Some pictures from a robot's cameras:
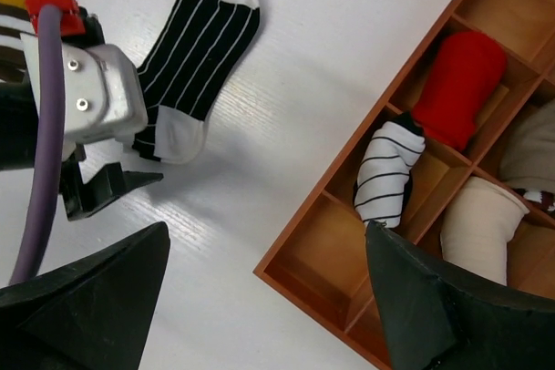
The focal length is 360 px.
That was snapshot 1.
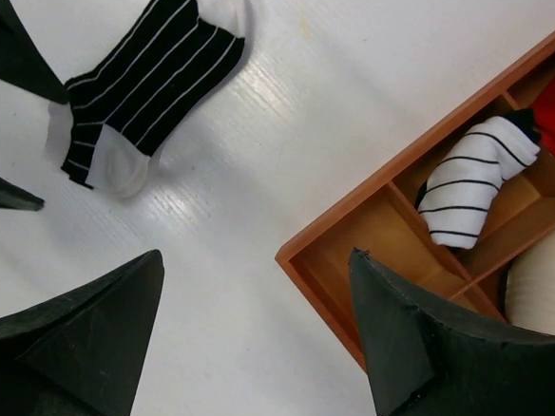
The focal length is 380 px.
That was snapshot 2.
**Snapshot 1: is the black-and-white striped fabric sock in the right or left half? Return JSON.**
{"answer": "right"}

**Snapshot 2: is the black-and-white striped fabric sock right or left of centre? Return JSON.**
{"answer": "right"}

